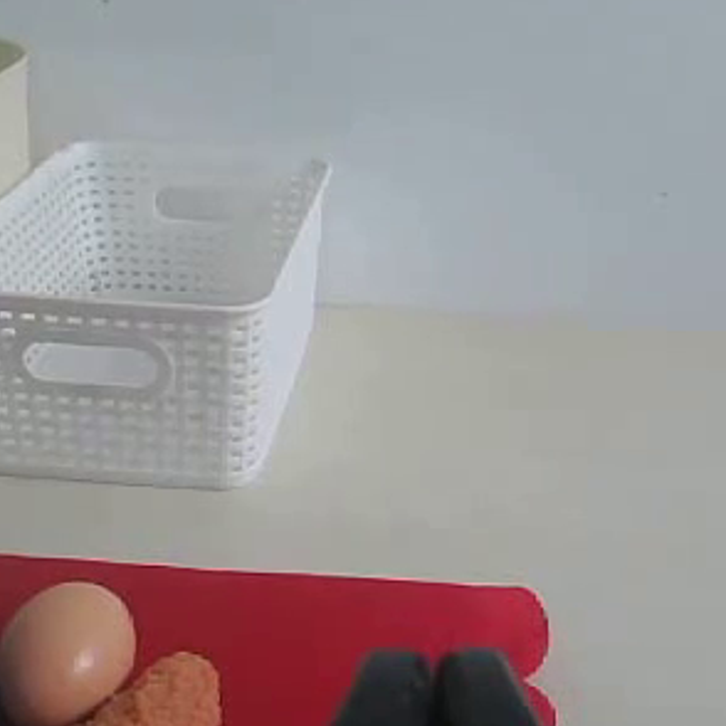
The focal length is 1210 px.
Q1. If the egg at (65, 653) were pushed directly away from the centre of the photo, which way would it move in the image, left or right?
A1. Left.

Q2. Would rotating the camera to the right push the egg at (65, 653) further from the centre of view?
A2. Yes.

